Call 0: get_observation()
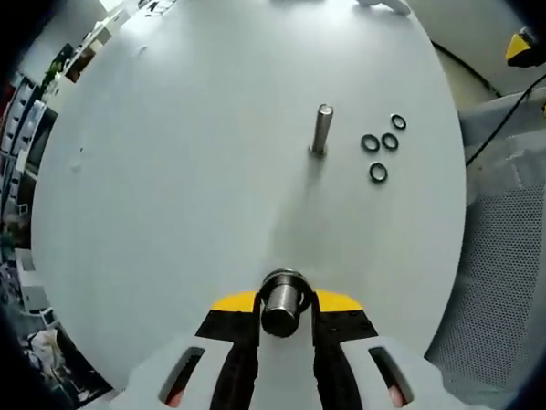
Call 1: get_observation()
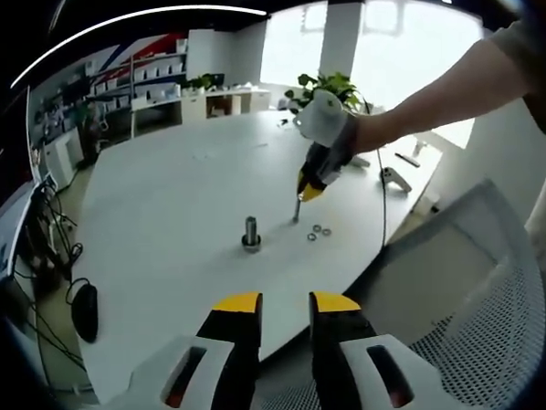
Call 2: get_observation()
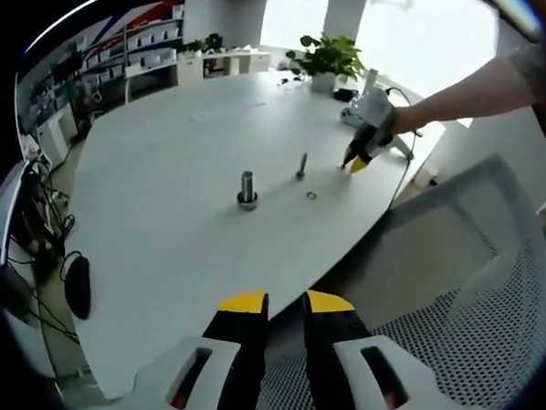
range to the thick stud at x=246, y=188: 12.0in
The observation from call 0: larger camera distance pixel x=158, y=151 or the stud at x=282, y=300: Pixel x=158, y=151
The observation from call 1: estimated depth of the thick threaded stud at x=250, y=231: 12.7in
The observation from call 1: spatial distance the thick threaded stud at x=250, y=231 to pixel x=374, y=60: 126.0in
